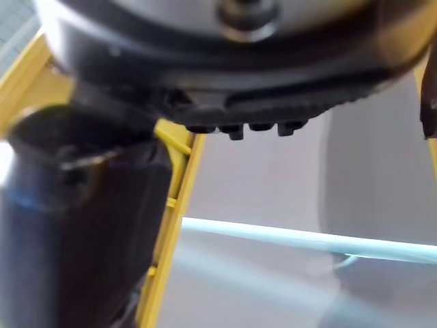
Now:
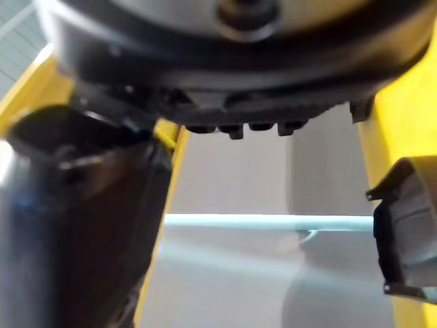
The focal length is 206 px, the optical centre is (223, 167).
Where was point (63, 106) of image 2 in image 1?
on the gripper
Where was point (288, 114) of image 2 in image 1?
on the gripper
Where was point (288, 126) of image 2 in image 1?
on the gripper
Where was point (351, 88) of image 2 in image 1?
on the gripper
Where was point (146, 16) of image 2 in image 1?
moved
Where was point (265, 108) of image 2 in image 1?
on the gripper
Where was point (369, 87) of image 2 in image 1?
on the gripper
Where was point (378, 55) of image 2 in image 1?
on the gripper
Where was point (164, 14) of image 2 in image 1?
moved
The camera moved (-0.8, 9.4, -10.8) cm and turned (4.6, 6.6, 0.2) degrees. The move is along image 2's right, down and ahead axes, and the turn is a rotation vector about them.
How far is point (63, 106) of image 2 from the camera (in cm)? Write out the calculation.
Same point in image 1: it moves with the camera, so can't triangulate
Estimated depth ≈ 4.9 cm
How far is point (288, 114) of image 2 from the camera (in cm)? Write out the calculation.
Same point in image 1: it moves with the camera, so can't triangulate
Estimated depth ≈ 6.7 cm
